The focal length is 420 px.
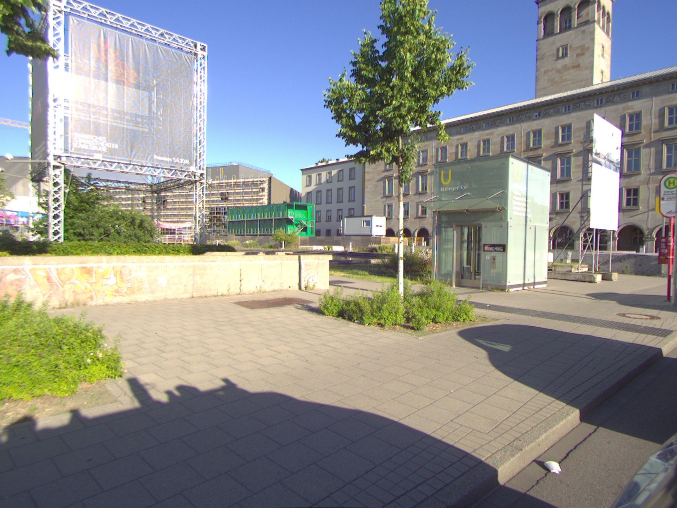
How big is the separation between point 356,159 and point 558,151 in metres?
54.7

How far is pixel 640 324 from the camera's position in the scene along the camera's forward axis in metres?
7.91

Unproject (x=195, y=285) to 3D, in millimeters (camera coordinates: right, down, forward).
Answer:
(-3231, 687, 9423)

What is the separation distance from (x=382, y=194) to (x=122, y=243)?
64.7 meters

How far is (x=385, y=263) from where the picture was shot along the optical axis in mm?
19907

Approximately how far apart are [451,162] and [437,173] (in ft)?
2.04

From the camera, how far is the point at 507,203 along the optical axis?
13407mm

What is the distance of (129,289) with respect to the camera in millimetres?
8465

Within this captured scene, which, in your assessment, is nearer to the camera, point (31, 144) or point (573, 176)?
point (31, 144)

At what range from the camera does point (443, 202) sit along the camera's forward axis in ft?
47.6

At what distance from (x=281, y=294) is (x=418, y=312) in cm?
401

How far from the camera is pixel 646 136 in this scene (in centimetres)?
4759

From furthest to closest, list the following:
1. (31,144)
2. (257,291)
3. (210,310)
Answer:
(31,144) → (257,291) → (210,310)

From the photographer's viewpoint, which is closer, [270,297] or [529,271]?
[270,297]

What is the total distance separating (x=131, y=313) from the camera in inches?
284

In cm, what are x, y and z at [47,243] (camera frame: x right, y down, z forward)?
(-849, -29, 1199)

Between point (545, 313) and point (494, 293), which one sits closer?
point (545, 313)

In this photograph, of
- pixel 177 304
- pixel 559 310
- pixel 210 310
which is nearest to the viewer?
pixel 210 310

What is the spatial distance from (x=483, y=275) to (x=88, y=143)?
13687 mm

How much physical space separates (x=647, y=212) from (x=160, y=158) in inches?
2061

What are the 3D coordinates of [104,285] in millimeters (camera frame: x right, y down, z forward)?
(-4605, 605, 8138)

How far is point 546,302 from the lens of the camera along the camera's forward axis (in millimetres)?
10747

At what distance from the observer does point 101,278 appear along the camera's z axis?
26.5 ft
